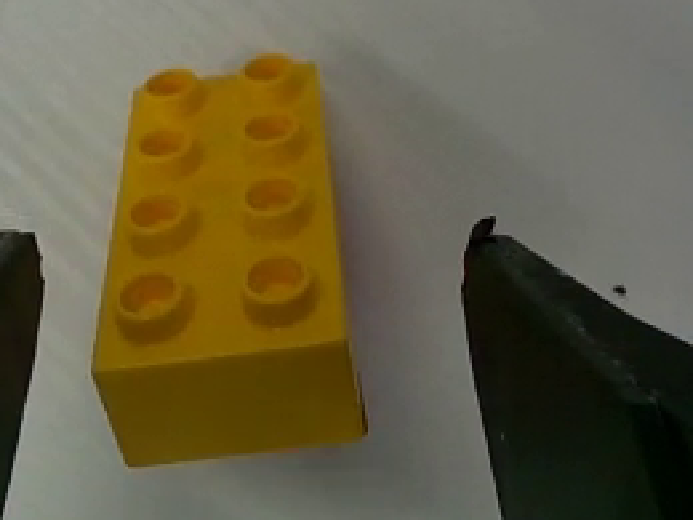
Question: Hey, how wide's the yellow two-by-four lego at column 225, row 273 (cm)? Round it.
Answer: 3

Question: depth of the yellow two-by-four lego at column 225, row 273
Give it in cm. Round it.
Answer: 14

